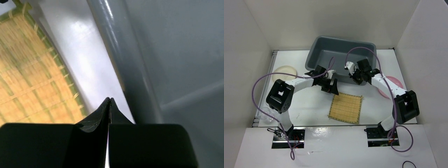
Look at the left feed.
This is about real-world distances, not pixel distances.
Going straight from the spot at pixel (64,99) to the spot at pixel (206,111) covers 0.245 m.
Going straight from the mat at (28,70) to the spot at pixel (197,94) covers 0.296 m.
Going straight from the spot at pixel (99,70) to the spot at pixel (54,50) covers 0.077 m.
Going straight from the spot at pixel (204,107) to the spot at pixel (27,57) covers 0.306 m.
